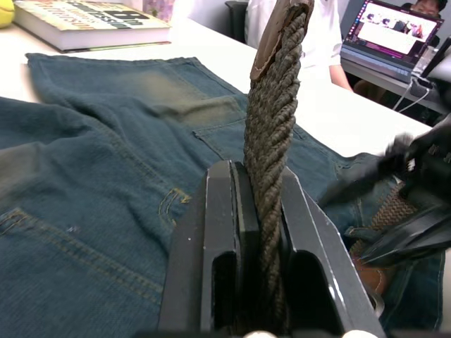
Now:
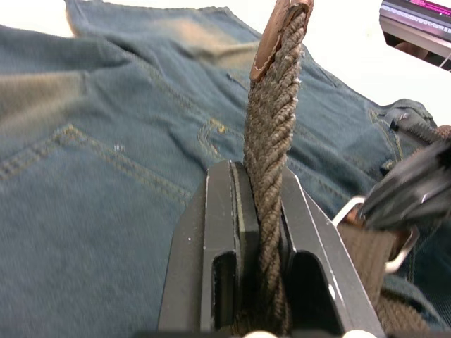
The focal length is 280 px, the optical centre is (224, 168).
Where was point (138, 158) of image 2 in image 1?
[92, 241]
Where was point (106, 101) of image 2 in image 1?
[61, 175]
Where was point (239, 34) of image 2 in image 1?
[207, 86]
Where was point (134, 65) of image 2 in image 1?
[95, 131]
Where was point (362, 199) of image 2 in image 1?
hidden
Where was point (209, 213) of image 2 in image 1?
on the gripper
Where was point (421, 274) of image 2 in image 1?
out of view
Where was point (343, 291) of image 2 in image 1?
on the gripper
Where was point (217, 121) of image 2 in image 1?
[180, 190]
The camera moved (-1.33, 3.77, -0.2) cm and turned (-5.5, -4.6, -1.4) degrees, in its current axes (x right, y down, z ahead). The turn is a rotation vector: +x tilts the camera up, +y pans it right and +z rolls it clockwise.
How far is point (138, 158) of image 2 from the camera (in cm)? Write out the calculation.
In image 1: (92, 241)
Lens distortion: small
With the camera's turn undone = (92, 241) rotated by (5.5, 4.6, 1.4) degrees = (119, 208)
Parallax in y = 208 − 158 = 50 px
Pixels from centre = 208 − 168 = 40 px
Depth = (focal length × move down − pixels from centre × move ahead) / parallax = (280 × 3.77 − 40 × (-0.2)) / 50 = (1055.6 − (-8)) / 50 = 1063.6 / 50 = 21.3 cm
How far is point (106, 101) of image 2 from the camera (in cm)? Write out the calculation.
In image 1: (61, 175)
Lens distortion: small
With the camera's turn undone = (61, 175) rotated by (5.5, 4.6, 1.4) degrees = (90, 145)
Parallax in y = 145 − 101 = 44 px
Pixels from centre = 145 − 168 = -23 px
Depth = (focal length × move down − pixels from centre × move ahead) / parallax = (280 × 3.77 − (-23) × (-0.2)) / 44 = (1055.6 − 4.6) / 44 = 1051 / 44 = 23.9 cm
